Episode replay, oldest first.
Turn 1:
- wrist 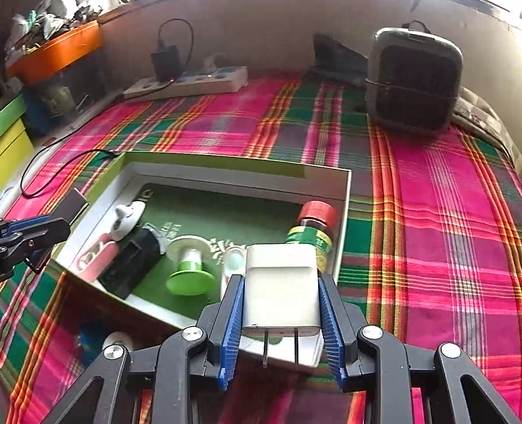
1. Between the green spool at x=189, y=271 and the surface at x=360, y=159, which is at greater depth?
surface at x=360, y=159
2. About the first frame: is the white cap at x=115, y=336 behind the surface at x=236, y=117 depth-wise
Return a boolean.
false
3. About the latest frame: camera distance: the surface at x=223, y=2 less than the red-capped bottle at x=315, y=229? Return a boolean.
false
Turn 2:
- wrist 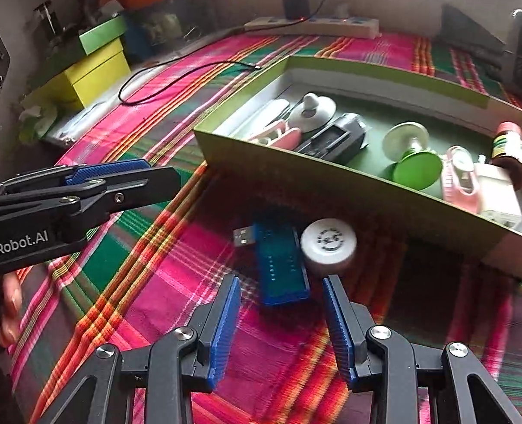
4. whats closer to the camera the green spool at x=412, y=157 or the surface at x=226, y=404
surface at x=226, y=404
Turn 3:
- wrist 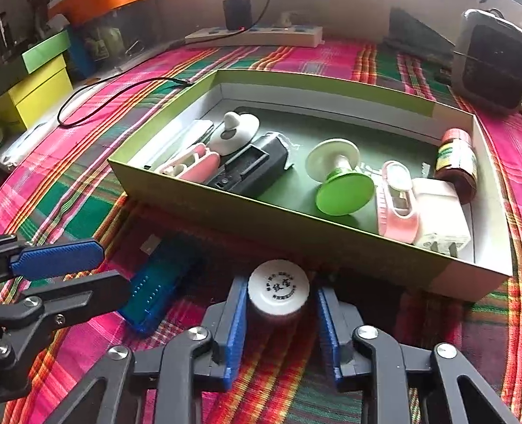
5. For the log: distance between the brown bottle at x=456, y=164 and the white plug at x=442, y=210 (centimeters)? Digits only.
3.6
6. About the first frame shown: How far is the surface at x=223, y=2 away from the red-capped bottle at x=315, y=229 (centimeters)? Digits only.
48.2
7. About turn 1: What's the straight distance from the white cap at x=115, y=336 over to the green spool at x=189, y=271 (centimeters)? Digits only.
7.5
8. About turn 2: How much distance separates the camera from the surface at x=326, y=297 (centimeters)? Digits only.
10.6
